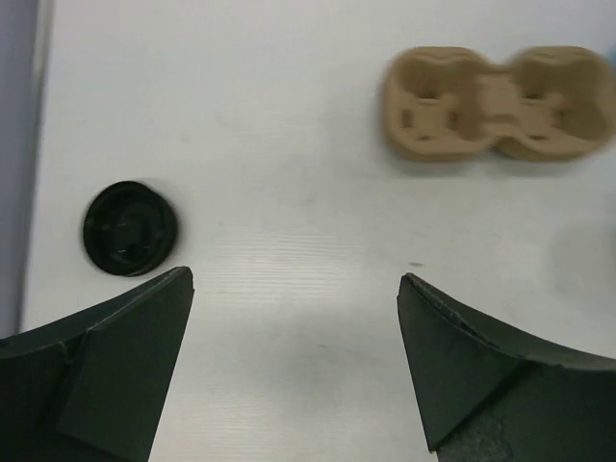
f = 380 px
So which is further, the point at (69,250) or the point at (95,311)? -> The point at (69,250).
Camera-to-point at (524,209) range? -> 39.2 cm.
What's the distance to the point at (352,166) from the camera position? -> 39.9 cm.
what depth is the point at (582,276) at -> 38.0 cm.
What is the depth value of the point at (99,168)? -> 39.8 cm.
